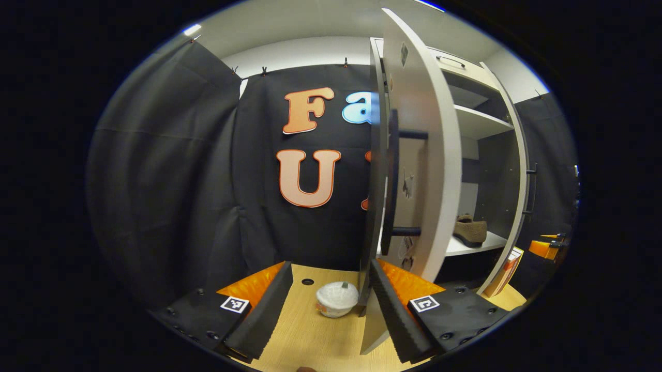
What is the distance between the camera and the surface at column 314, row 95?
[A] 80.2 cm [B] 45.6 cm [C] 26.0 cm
[A] 80.2 cm
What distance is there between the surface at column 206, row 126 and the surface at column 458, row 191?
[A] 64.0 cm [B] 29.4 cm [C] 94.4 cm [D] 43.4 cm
[C] 94.4 cm
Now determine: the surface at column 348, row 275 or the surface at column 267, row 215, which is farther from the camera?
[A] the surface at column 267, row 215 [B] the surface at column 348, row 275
[A] the surface at column 267, row 215
